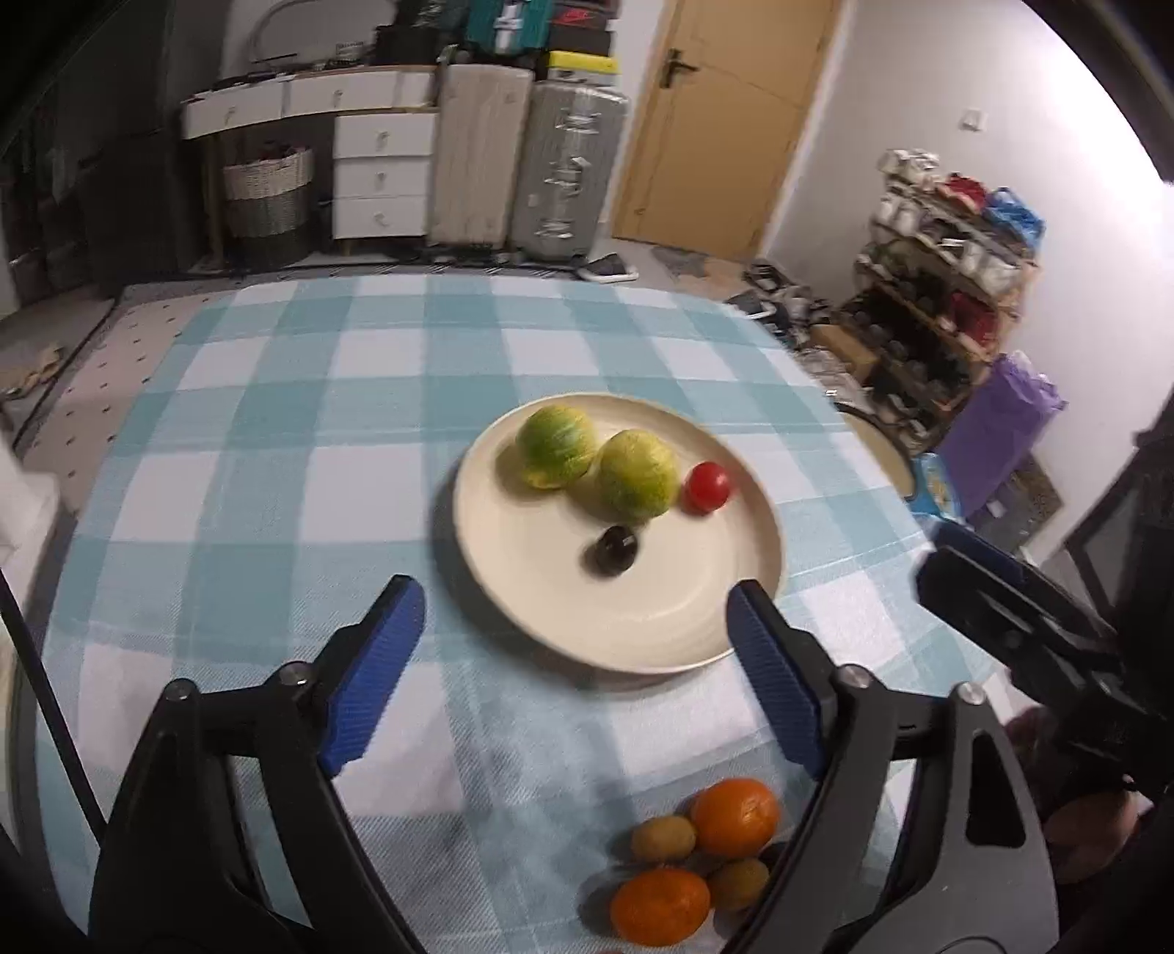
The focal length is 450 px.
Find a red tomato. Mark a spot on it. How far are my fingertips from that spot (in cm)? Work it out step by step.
Where the fingertips would meet: at (576, 578), depth ≈ 13.1 cm
Red tomato: at (706, 485), depth ≈ 35.7 cm
Ahead = object depth - fingertip depth = 35.7 - 13.1 = 22.6 cm
Right of the fingertips ≈ 10.6 cm
Down from the fingertips ≈ -1.4 cm
Total distance = sqrt(ahead^2 + right^2 + down^2) = sqrt(22.6^2 + 10.6^2 + (-1.4)^2) = 25.0 cm
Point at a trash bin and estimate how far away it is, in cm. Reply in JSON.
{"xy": [266, 194], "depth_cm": 131.8}
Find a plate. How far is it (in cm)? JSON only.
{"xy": [658, 617], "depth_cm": 29.4}
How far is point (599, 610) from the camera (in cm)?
28.8
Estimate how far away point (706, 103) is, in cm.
209.1
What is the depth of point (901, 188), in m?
1.47
